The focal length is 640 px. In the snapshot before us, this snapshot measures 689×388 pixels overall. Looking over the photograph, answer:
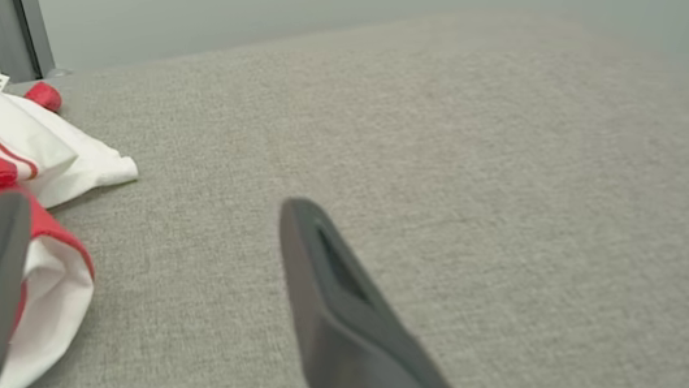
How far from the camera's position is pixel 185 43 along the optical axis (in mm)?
678

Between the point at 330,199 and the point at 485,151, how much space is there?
77 millimetres

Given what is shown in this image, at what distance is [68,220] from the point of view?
253 mm

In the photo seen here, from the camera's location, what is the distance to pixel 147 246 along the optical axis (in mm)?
244

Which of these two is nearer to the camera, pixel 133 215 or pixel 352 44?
pixel 133 215

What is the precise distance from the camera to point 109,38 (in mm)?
651

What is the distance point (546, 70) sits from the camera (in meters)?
0.380

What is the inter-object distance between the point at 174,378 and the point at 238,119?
165mm

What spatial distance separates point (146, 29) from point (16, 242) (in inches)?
24.50

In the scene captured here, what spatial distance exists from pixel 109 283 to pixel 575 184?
0.192 meters

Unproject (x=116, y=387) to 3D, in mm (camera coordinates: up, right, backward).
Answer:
(-62, -71, -193)

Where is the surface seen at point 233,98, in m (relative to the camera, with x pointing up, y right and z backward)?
(0.054, -0.061, -0.350)

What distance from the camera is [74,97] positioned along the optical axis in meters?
0.363

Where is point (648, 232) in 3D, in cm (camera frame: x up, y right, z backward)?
(-1.4, 10.8, -26.9)

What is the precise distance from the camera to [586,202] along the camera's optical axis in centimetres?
28.1

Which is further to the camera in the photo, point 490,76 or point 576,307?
point 490,76

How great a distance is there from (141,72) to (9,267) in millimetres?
339

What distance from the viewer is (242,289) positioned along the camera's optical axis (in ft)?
0.754

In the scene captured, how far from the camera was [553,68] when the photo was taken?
0.383 metres

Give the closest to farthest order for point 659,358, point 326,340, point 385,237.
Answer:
point 326,340
point 659,358
point 385,237

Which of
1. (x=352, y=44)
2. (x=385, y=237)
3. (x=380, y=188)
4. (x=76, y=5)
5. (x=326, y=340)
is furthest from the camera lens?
(x=76, y=5)

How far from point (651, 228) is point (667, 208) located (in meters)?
0.017
